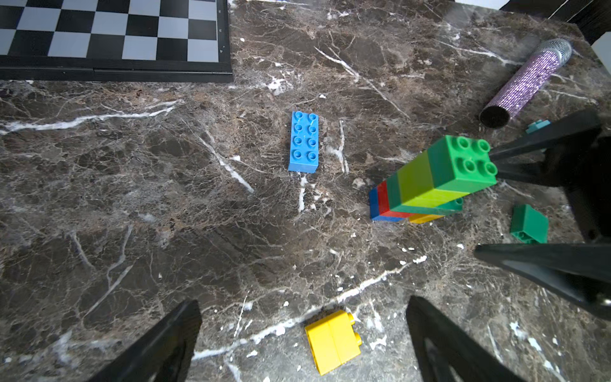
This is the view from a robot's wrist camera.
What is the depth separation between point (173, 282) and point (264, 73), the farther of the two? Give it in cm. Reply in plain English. Taking point (173, 282) as the reference, point (264, 73) is farther away by 9.9 cm.
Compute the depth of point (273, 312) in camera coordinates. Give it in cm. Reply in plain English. Point (273, 312) has a depth from the camera of 19.5 cm.
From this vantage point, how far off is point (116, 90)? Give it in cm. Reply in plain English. In this image, the depth of point (116, 90) is roughly 24.2 cm.
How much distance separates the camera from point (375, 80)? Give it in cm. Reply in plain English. Point (375, 80) sits 32.0 cm from the camera.
